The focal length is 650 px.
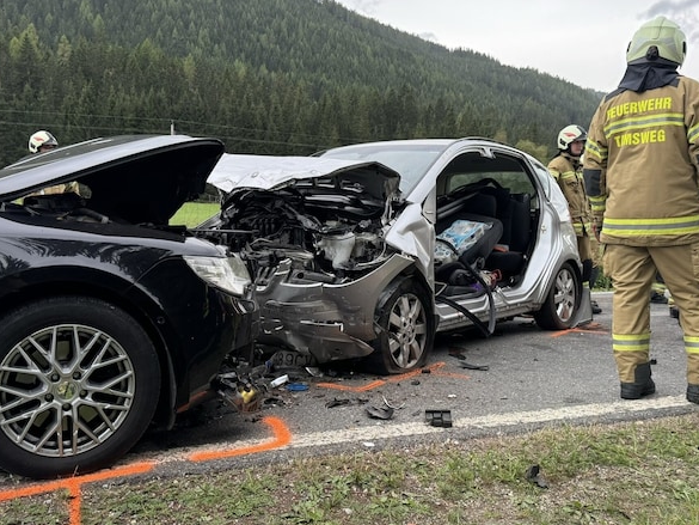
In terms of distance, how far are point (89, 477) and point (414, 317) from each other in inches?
96.6

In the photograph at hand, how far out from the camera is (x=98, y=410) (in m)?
2.72

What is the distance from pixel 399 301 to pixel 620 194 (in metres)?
1.51

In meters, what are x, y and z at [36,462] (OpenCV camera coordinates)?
(-1.27, 0.81, 2.61)

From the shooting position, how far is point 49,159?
3.24 metres

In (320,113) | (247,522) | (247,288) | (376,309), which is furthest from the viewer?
(320,113)

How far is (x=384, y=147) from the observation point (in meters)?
5.49

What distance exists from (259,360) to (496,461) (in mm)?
2100

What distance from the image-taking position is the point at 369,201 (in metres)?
4.52

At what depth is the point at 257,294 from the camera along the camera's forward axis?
4.11m

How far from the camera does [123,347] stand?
8.98ft

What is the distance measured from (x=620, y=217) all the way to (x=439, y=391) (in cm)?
151

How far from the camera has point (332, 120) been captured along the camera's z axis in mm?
78458

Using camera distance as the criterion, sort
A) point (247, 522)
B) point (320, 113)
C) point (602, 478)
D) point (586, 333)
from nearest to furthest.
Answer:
point (247, 522) → point (602, 478) → point (586, 333) → point (320, 113)

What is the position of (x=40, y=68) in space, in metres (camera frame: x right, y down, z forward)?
(-34.86, -21.80, 72.43)

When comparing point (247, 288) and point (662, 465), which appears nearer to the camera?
point (662, 465)

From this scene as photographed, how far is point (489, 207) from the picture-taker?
6.20m

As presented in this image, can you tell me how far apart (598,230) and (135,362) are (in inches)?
122

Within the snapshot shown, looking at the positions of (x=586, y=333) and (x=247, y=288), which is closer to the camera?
(x=247, y=288)

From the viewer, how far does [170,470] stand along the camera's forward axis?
272 cm

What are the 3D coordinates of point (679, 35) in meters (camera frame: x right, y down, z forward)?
(1.87, -1.29, 3.76)

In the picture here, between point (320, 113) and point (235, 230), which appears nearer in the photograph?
point (235, 230)

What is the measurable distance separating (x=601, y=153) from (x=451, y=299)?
156 cm
